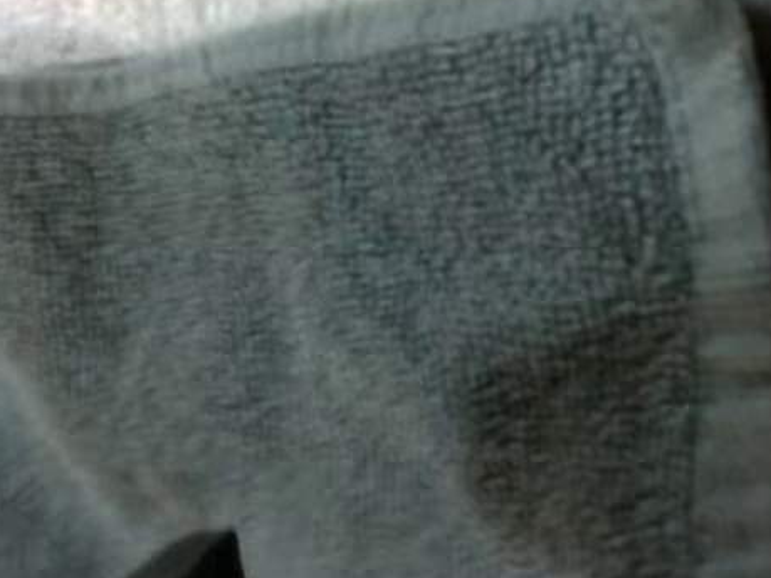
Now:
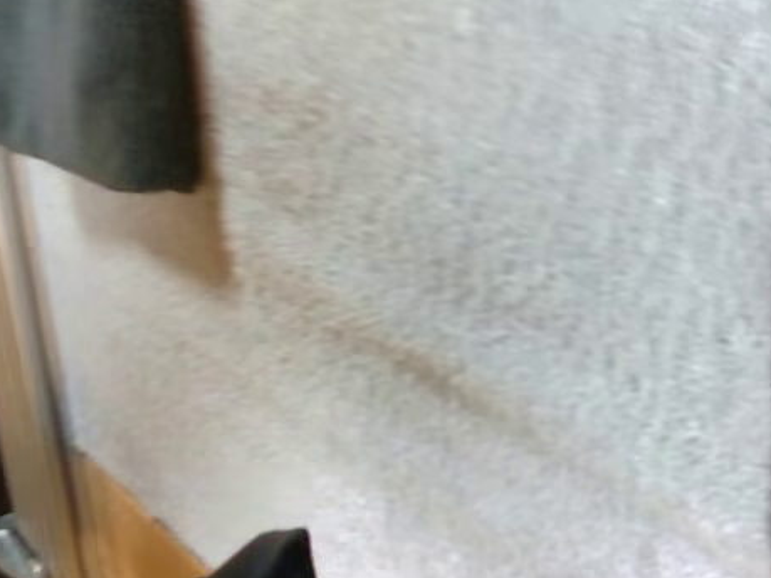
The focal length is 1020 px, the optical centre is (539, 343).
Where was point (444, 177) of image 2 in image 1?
out of view
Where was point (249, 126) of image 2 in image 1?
out of view
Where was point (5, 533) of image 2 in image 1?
out of view
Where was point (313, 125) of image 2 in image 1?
out of view
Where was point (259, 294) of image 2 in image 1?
out of view
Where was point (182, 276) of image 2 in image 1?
out of view
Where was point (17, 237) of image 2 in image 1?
out of view
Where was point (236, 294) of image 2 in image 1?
out of view
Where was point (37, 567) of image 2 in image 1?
out of view
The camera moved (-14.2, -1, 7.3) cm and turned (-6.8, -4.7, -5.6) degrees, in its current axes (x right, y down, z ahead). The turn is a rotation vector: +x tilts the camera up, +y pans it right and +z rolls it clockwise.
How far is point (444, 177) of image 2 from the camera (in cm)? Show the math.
Same point in image 1: out of view, so can't triangulate
Depth ≈ 25.3 cm
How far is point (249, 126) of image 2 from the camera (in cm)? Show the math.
Same point in image 1: out of view, so can't triangulate
Depth ≈ 31.5 cm
